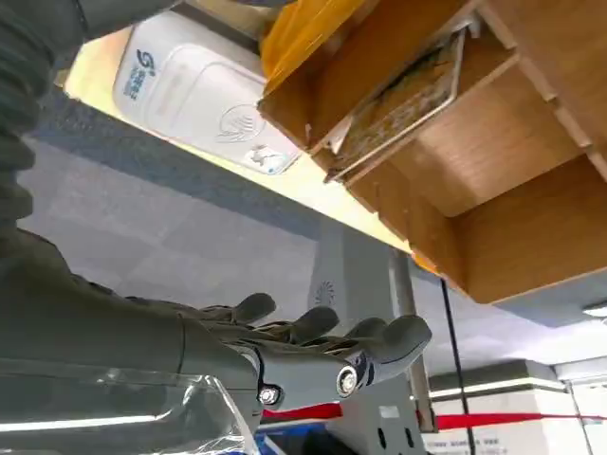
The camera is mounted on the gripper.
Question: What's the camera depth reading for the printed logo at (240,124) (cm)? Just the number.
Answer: 25.5

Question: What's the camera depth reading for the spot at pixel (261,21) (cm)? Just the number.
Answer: 22.5

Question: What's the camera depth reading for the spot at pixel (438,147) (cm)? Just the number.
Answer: 22.4

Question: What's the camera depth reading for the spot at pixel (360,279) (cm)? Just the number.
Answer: 125.5

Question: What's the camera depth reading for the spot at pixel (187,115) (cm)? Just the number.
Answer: 24.7

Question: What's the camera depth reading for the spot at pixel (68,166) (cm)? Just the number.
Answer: 149.0

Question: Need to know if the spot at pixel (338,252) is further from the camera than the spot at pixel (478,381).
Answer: no

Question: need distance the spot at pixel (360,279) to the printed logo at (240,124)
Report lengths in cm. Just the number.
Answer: 104.6

